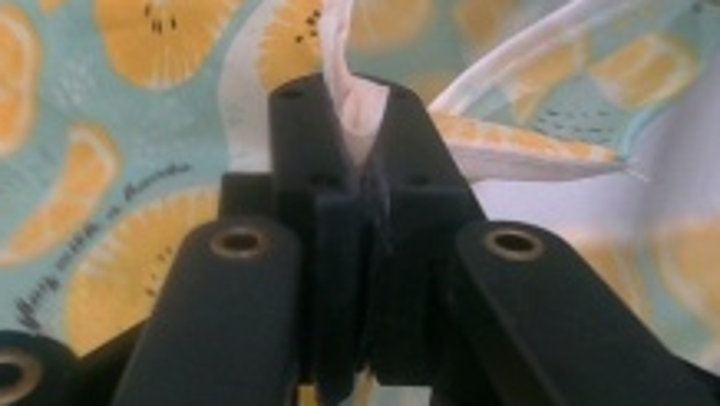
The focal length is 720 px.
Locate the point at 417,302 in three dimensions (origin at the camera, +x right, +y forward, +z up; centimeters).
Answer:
(0.7, 8.8, -1.2)

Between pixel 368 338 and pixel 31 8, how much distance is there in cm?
15.8

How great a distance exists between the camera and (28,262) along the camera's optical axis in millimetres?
165

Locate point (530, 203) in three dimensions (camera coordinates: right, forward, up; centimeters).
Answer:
(4.5, 19.6, 0.0)

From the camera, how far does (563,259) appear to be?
7.9cm

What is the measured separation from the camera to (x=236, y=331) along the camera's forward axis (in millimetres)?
65

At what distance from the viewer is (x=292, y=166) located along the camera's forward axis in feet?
0.303

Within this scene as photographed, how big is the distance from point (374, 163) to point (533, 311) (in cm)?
3.4

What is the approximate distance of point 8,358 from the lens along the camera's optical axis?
0.200ft

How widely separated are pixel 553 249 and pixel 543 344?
0.017m

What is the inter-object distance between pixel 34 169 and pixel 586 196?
14.6 centimetres

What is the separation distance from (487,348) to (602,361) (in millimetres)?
11

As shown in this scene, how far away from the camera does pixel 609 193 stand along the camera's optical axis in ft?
0.666

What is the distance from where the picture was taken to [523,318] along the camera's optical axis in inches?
2.69

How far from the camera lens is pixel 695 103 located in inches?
8.58

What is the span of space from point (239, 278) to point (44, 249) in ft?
0.372

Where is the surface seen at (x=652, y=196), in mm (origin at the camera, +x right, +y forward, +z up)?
(79, 205, 2)

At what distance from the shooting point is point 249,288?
0.233 ft
